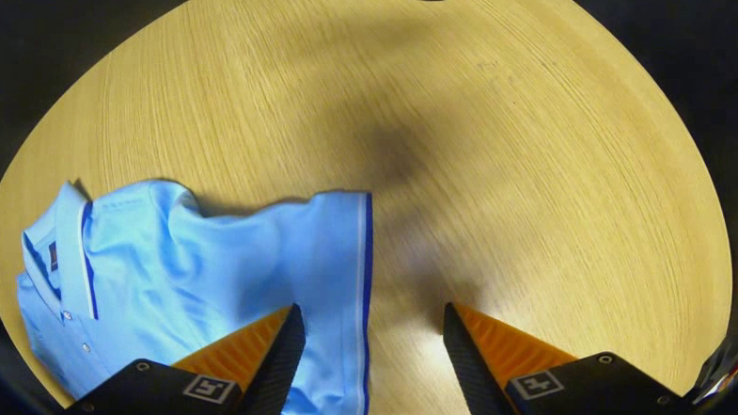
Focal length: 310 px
### Estimate the distance between the camera and point <400, 280>. Report lengths in cm. Number only.
13.4

### please estimate depth for the wooden table near <515, 167>
Report lengths in cm. Number only.
13.4

### Guess how far point <319, 239> is from the lens. Report lengths in cm. Number only.
14.0

